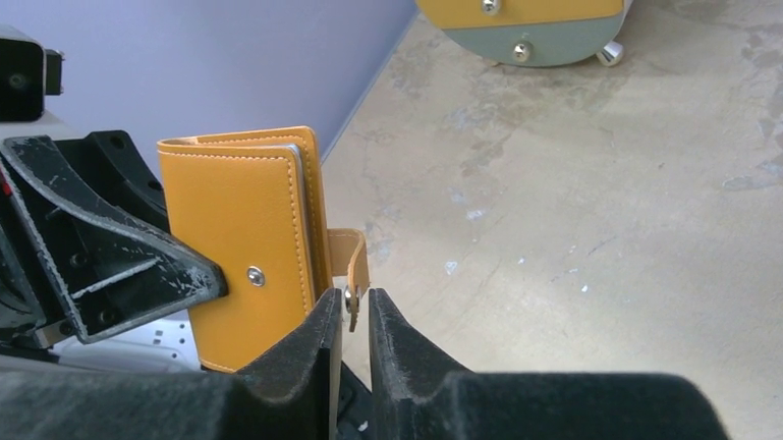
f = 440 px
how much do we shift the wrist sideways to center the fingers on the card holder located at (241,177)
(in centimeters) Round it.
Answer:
4 centimeters to the left
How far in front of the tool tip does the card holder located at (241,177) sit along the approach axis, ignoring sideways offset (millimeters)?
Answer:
42 millimeters
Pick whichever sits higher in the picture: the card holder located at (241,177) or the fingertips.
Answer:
the card holder located at (241,177)
